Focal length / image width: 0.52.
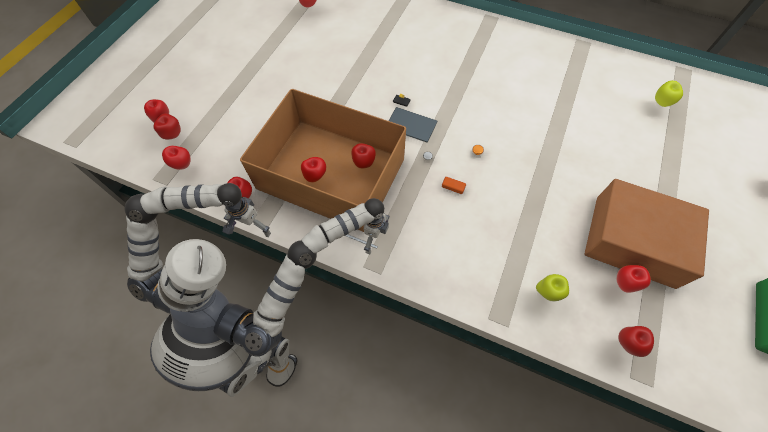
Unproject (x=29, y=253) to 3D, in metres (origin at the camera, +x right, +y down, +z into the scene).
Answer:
(-2.181, 0.231, 2.501)

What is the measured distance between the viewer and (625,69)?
2.128 meters

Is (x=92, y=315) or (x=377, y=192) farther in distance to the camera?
(x=92, y=315)

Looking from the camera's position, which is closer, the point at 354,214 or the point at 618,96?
the point at 354,214

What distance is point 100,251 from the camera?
8.221ft

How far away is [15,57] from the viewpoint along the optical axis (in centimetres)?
327.8

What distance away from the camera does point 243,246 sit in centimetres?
230.0

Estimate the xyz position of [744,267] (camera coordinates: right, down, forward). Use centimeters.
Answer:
(144.1, 20.6, 162.5)

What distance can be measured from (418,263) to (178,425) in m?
1.533

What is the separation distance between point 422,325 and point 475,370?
0.364 m

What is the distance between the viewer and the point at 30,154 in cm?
284.4

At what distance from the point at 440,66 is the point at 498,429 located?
6.200 ft

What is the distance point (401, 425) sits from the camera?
206.3 cm

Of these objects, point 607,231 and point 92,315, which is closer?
point 607,231

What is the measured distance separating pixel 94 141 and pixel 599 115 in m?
2.427

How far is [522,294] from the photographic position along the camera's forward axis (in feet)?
5.172

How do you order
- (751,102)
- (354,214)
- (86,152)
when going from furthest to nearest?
(751,102) > (86,152) > (354,214)

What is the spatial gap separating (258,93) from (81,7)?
2.445 meters

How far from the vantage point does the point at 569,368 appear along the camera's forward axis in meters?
1.462

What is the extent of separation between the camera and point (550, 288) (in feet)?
4.715

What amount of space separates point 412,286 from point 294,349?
39.13 inches

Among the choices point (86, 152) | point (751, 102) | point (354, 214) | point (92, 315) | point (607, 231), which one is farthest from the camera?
point (92, 315)

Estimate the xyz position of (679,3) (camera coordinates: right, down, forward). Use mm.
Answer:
(2548, -1833, 3505)
